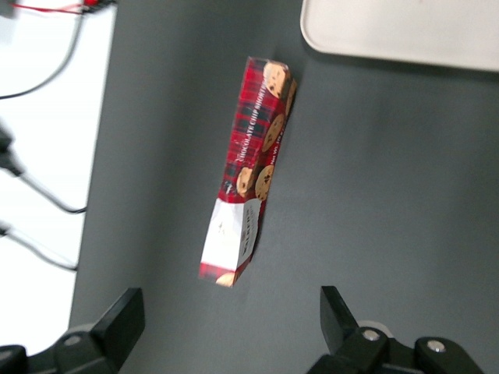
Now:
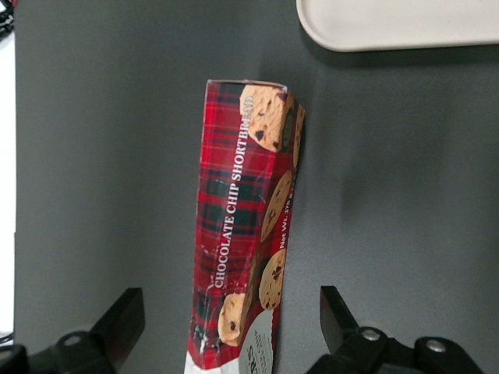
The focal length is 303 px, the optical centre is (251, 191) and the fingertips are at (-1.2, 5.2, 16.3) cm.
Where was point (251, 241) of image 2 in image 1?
[259, 141]
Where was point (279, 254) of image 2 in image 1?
[270, 167]
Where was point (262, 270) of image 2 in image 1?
[259, 171]
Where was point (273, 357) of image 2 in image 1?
[257, 231]
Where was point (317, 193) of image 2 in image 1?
[298, 135]
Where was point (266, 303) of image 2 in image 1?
[258, 194]
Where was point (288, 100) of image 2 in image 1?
[288, 74]
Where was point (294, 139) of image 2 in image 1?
[288, 97]
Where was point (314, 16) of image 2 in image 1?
[310, 29]
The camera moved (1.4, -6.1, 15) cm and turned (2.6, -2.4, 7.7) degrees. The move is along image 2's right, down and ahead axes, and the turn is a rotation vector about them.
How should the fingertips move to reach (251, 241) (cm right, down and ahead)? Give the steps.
Same point in image 1: (259, 141)
Lens distortion: small
Corrected for the turn = (259, 141) rotated by (-2.6, 2.4, -7.7) degrees = (266, 153)
Disparity in y = 153 - 241 = -88 px
Pixels from centre = 153 - 191 = -38 px
Depth = (focal length * move down - pixels from centre * move ahead) / disparity = (303 * (-6.1) - (-38) * 15) / (-88) = (-1848.3 - (-570)) / (-88) = -1278.3 / (-88) = 14.5 cm
Right of the camera = (x - centre x) * depth / focal length = (251 - 251) * 14.5 / 303 = 0.0 cm
Down from the camera = (y - centre y) * depth / focal length = (241 - 191) * 14.5 / 303 = 2.4 cm
Offset = (right, down, depth) - fingertips = (0.0, 2.4, 14.5) - (-1.2, 5.2, 16.3) = (1.2, -2.8, -1.8) cm
Would closing now pinch that exact spot? no
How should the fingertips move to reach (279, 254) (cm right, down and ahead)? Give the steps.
Same point in image 1: (270, 167)
Lens distortion: small
Corrected for the turn = (270, 167) rotated by (-2.6, 2.4, -7.7) degrees = (280, 178)
Disparity in y = 178 - 254 = -76 px
Pixels from centre = 178 - 191 = -13 px
Depth = (focal length * move down - pixels from centre * move ahead) / disparity = (303 * (-6.1) - (-13) * 15) / (-76) = (-1848.3 - (-195)) / (-76) = -1653.3 / (-76) = 21.8 cm
Right of the camera = (x - centre x) * depth / focal length = (279 - 251) * 21.8 / 303 = 2.0 cm
Down from the camera = (y - centre y) * depth / focal length = (254 - 191) * 21.8 / 303 = 4.5 cm
Offset = (right, down, depth) - fingertips = (2.0, 4.5, 21.8) - (-1.2, 5.2, 16.3) = (3.2, -0.7, 5.5) cm
Would closing now pinch that exact spot? no
